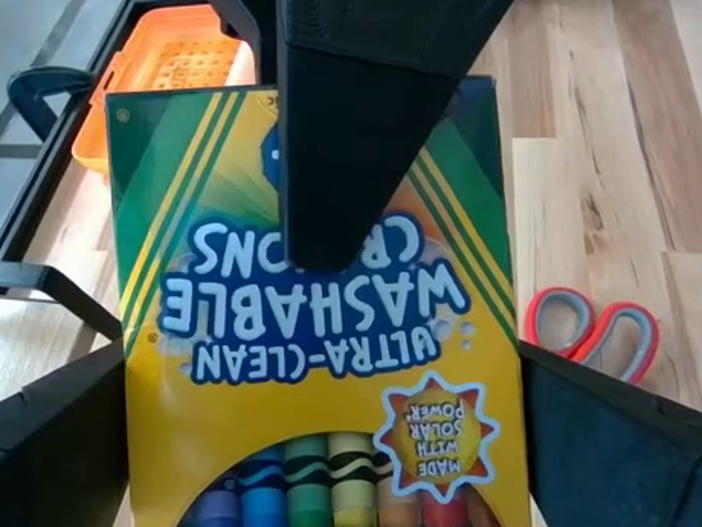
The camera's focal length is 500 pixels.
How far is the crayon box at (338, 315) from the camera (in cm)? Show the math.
True span: about 6.8 cm
Opposite edges: (126, 328), (513, 305)
Span in pixels = sqrt((513 - 126)^2 + (328 - 305)^2) = 388 px
Depth = focal length * true span / span in pixels = 500 * 6.8 / 388 = 8.8 cm
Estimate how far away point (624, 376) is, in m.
0.284
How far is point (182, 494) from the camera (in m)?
0.084
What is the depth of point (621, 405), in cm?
7.1
